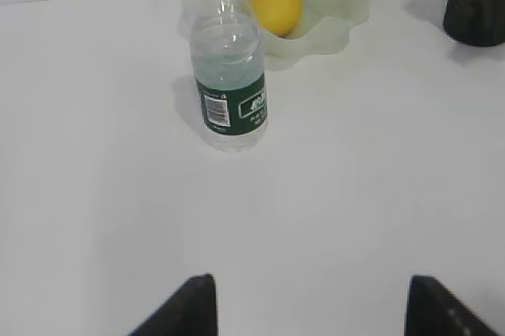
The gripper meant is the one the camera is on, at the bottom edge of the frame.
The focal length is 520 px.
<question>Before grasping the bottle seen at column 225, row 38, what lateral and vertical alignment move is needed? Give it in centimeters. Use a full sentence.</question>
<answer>Before approaching the bottle seen at column 225, row 38, the arm must first move 6.1 cm left and 3.1 cm up.</answer>
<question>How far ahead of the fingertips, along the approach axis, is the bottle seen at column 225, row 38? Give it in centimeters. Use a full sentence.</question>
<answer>The approach depth from the fingertips to the bottle seen at column 225, row 38 is about 30.6 cm.</answer>
